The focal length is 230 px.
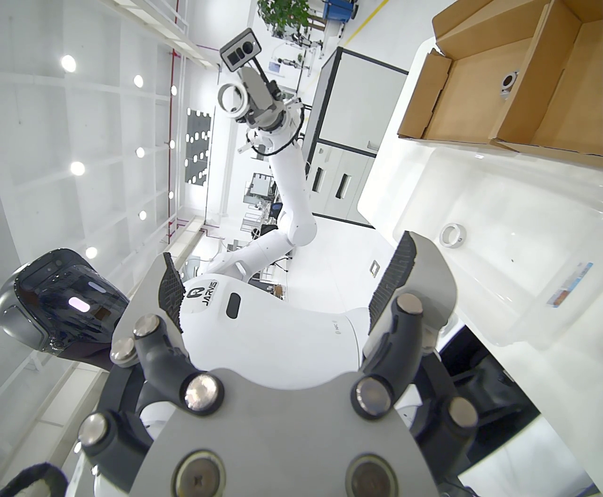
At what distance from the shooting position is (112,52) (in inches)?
138.24

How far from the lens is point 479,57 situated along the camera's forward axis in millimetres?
443

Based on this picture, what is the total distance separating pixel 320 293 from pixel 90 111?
183.55 inches

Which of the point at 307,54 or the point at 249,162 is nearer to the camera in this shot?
the point at 307,54

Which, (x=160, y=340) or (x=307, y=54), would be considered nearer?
(x=160, y=340)

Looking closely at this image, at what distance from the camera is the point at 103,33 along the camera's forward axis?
323.6 centimetres

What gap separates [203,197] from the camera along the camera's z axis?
20.928 ft

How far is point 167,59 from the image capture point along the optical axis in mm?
4876

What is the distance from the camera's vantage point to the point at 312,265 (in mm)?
4157

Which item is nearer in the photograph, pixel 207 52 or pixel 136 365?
pixel 136 365

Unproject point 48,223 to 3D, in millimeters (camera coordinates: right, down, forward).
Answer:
(-3553, -273, 3199)

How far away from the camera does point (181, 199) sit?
6.413 metres

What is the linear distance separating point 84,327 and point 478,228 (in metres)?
0.754

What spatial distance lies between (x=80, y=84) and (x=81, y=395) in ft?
15.719

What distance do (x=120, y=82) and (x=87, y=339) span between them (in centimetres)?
524.9

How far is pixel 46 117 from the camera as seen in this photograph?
2826 millimetres

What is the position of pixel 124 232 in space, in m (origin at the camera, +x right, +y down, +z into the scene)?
(-3.480, -0.204, 4.752)
